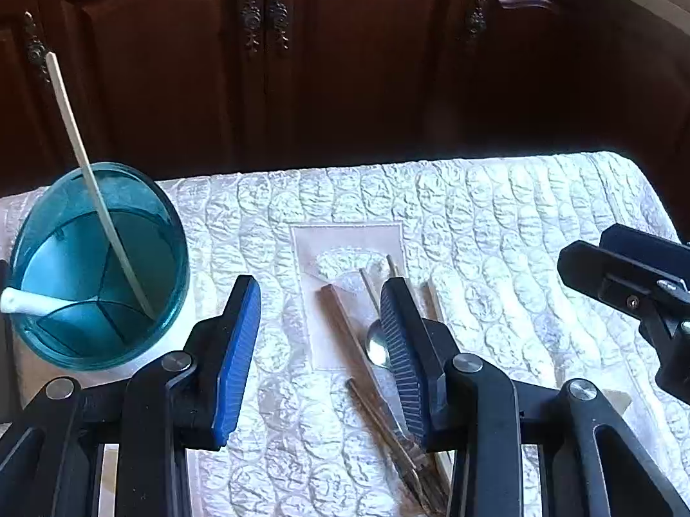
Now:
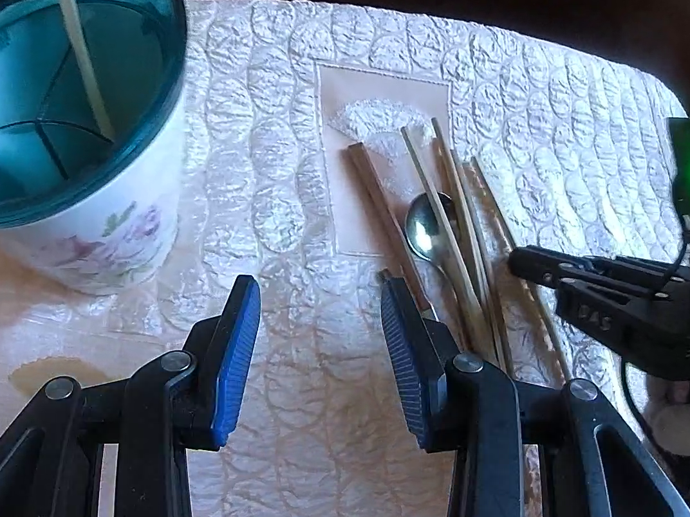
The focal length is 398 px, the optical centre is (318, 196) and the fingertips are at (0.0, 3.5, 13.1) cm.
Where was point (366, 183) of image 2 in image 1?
[335, 315]
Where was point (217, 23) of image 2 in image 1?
[212, 201]
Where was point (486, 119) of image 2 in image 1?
[436, 246]
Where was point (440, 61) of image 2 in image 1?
[391, 206]
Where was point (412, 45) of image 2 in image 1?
[366, 198]
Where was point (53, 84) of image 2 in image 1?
[104, 274]
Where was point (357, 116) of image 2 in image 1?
[326, 263]
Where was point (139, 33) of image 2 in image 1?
[155, 237]
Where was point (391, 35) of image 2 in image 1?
[348, 193]
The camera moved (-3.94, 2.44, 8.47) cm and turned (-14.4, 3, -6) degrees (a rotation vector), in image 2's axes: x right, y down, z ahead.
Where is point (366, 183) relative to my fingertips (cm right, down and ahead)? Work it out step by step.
In image 1: (335, 315)
Lens distortion: small
With the camera's turn undone = (335, 315) rotated by (14.4, -3, 6) degrees = (307, 212)
Shift in x = 307 − 366 = -59 px
Pixels from centre = 307 − 318 = -11 px
Depth = (focal length × move right − pixels from centre × move ahead) / shift = (398 × (-3.94) − (-11) × 8.47) / (-59) = (-1568.12 − (-93.17)) / (-59) = -1474.95 / (-59) = 25.0 cm
Right of the camera = (x − centre x) × depth / focal length = (366 − 318) × 25.0 / 398 = 3.0 cm
Down from the camera = (y − centre y) × depth / focal length = (183 − 196) × 25.0 / 398 = -0.8 cm
From the fingertips = (right, down, depth) − fingertips = (3.0, -0.8, 25.0) − (0.0, 3.5, 13.1) = (3.0, -4.3, 11.9) cm
Between the fingers? no
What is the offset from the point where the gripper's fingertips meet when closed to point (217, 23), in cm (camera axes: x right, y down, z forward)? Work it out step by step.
In image 1: (212, 201)
Lens distortion: too large to triangulate
Estimated depth ≈ 24.2 cm
Right of the camera ≈ -6.8 cm
Down from the camera ≈ -11.6 cm
From the fingertips = (right, down, depth) − fingertips = (-6.8, -11.6, 24.2) − (0.0, 3.5, 13.1) = (-6.8, -15.1, 11.1) cm
Between the fingers? no
